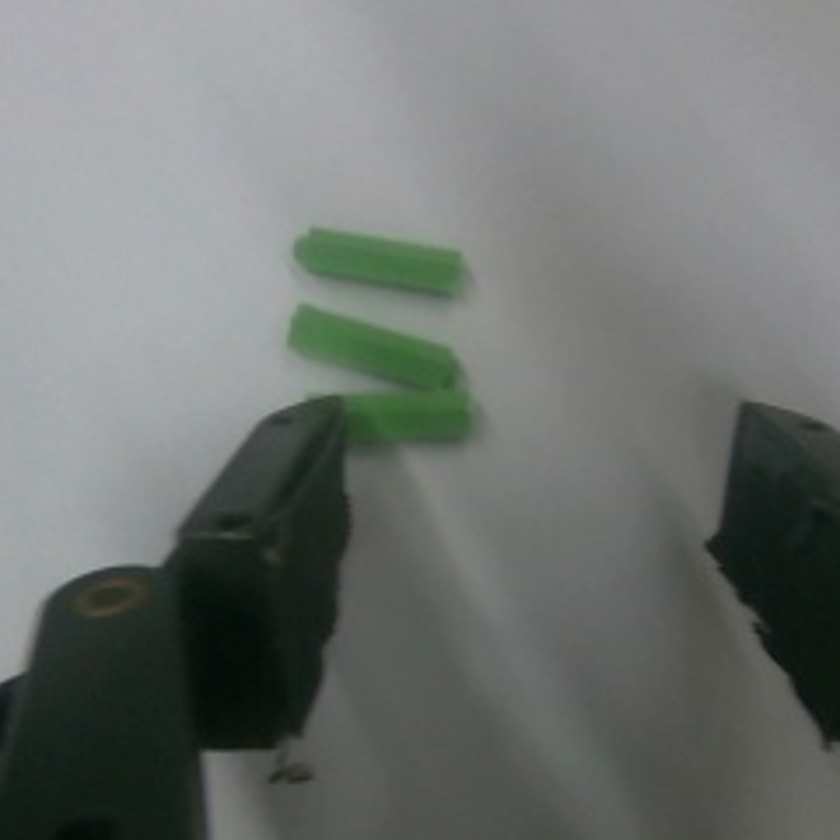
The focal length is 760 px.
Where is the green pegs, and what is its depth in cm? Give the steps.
Position in the image: (379, 341)
Opposite edges: (293, 327), (461, 377)
Span in the image = √((461 - 293)² + (377 - 327)²) = 175 px
Physical span ≈ 2.6 cm
Depth = focal length × physical span / span in the image = 760 × 2.6 / 175 = 11.3 cm
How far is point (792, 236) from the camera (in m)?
0.129
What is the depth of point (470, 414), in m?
0.114
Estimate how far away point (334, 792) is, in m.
0.100
